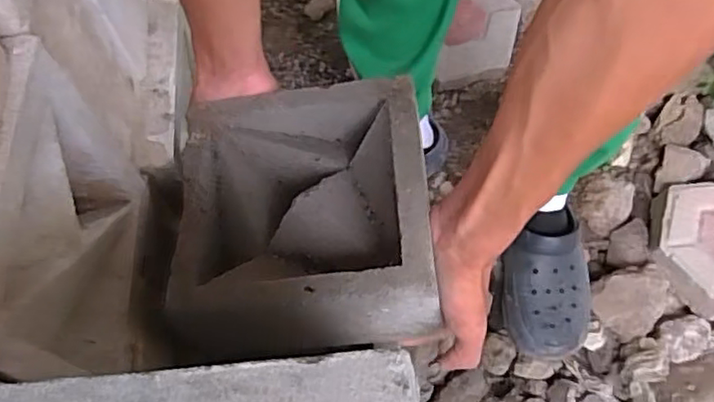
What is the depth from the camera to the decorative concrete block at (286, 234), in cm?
51.9
